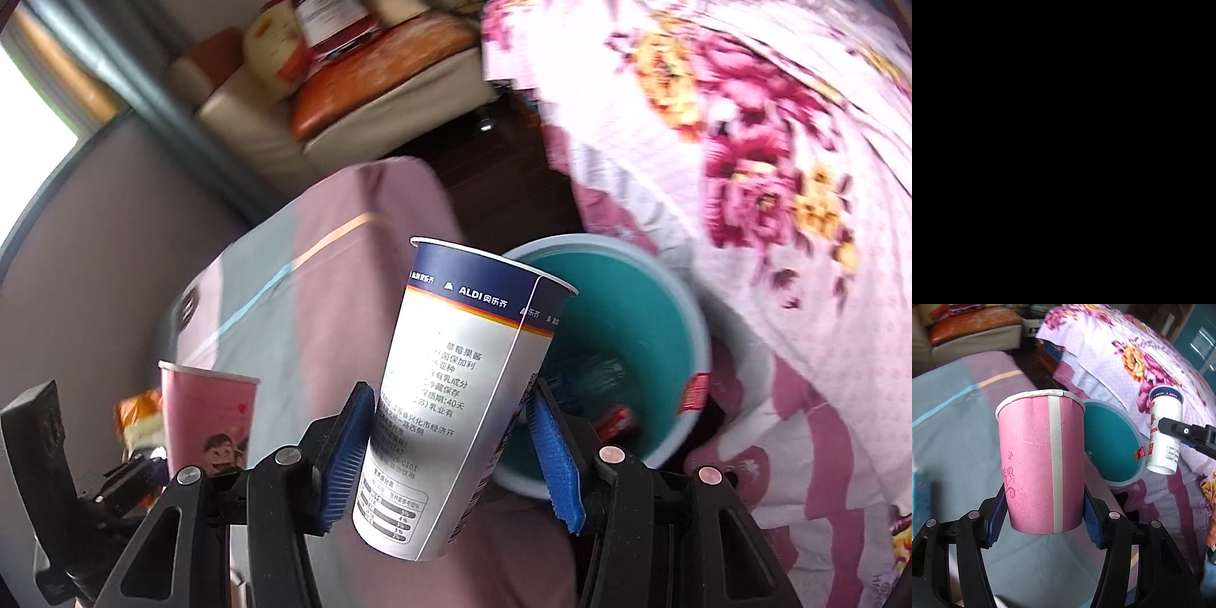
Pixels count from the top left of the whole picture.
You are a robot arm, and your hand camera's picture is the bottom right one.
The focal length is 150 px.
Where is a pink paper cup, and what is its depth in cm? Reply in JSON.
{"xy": [1043, 461], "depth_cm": 8.3}
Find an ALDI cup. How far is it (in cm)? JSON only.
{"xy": [1162, 436], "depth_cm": 13.2}
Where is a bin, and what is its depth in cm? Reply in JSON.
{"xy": [1115, 447], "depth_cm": 44.4}
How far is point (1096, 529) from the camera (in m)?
0.070
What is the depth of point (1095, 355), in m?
0.422
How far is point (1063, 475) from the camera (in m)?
0.085
